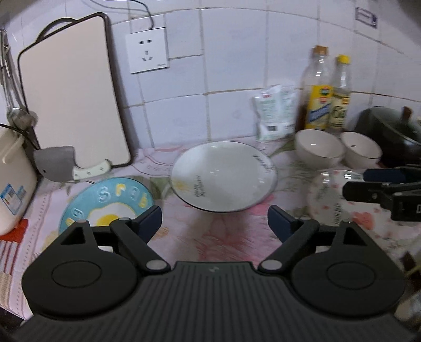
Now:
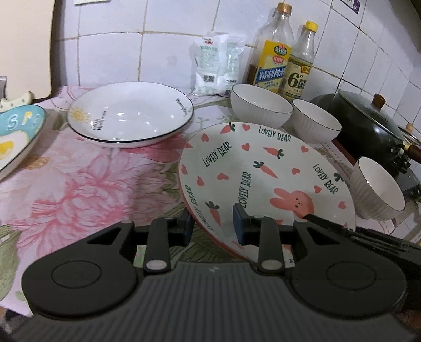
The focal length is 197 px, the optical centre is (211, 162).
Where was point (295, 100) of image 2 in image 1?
[342, 135]
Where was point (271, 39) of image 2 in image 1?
[316, 84]
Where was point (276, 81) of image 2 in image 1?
[324, 117]
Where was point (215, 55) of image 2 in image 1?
[274, 106]
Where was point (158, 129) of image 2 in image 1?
[251, 187]
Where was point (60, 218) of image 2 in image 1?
hidden
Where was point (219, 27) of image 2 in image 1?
[272, 79]
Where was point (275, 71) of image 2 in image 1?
[323, 110]
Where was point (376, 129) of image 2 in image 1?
[407, 144]
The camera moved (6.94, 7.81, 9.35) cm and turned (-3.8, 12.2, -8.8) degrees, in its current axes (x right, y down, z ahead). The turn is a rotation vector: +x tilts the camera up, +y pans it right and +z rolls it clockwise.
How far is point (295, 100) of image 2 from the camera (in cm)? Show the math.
Match in image 1: (342, 135)
Lens distortion: too large to triangulate
Depth ≈ 37.3 cm
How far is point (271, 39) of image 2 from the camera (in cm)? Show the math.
Match in image 1: (316, 84)
Lens distortion: too large to triangulate
Depth ≈ 35.2 cm
